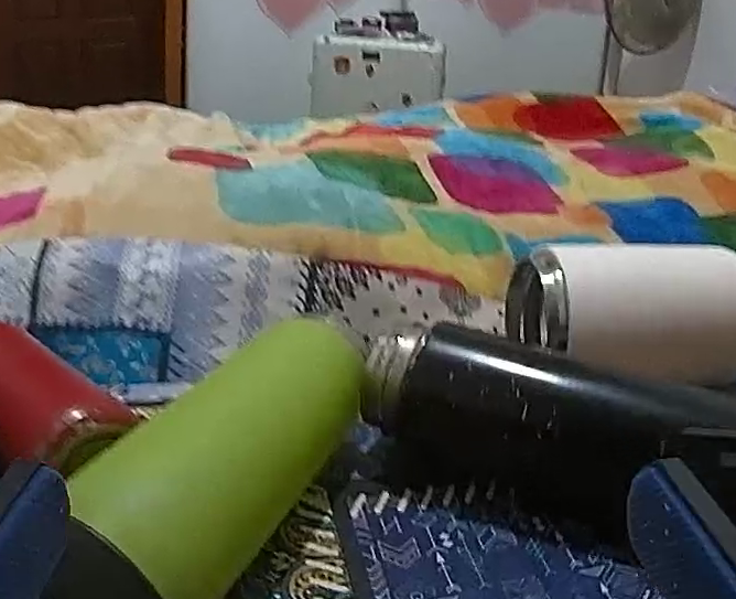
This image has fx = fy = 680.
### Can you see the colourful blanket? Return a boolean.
true

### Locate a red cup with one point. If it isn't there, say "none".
(25, 389)

